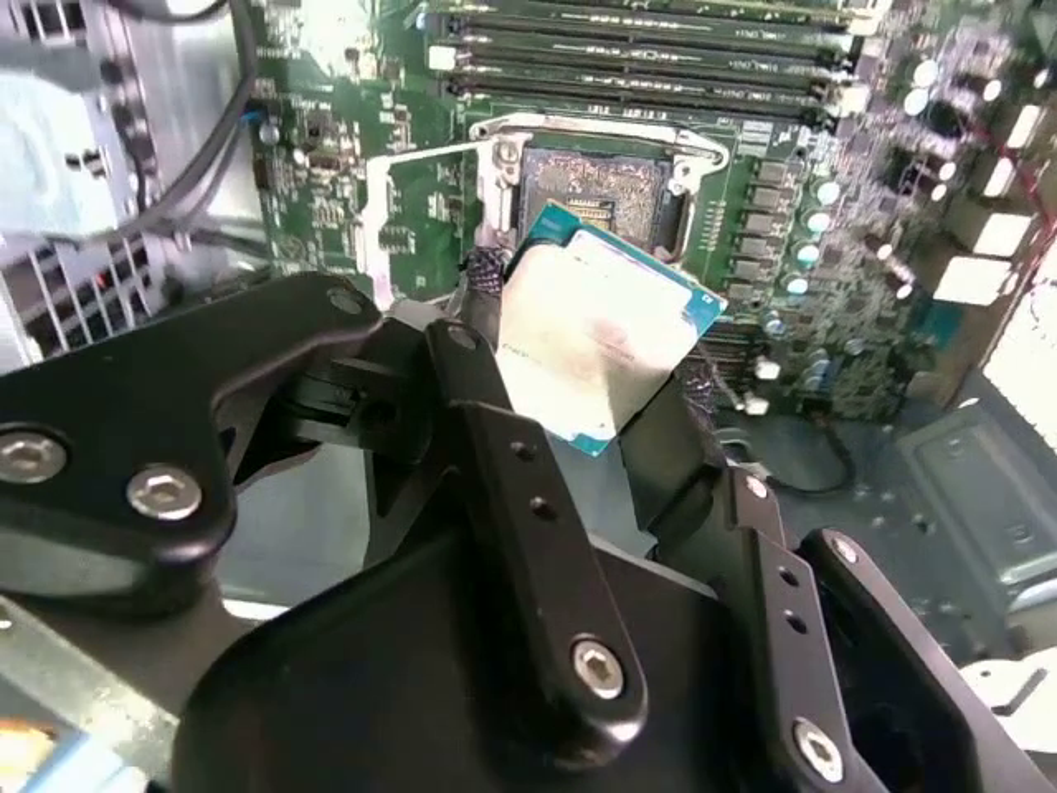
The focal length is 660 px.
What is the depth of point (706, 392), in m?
0.15
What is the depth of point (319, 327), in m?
0.10
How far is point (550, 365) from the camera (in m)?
0.15
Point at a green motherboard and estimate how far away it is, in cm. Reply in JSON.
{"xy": [783, 149], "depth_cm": 25.5}
